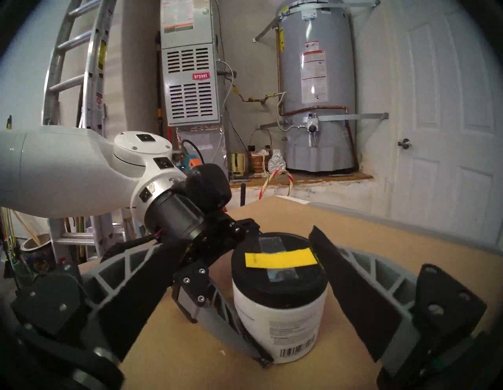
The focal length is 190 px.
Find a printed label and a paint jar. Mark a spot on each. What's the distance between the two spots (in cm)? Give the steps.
Printed label: pixel (313, 61), depth ~ 129.8 cm
Paint jar: pixel (278, 302), depth ~ 10.4 cm
Gap across the image ~ 112.2 cm
Depth gap = 129.8 - 10.4 = 119.4 cm
Total distance = sqrt(gap across the image**2 + depth gap**2) = sqrt(112.2**2 + 119.4**2) = 163.8 cm
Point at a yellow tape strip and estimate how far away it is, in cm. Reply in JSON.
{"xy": [299, 258], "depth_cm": 12.9}
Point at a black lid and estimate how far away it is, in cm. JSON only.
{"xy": [290, 293], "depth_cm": 10.2}
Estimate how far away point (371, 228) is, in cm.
32.1
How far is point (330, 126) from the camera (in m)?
1.37
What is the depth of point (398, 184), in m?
1.19
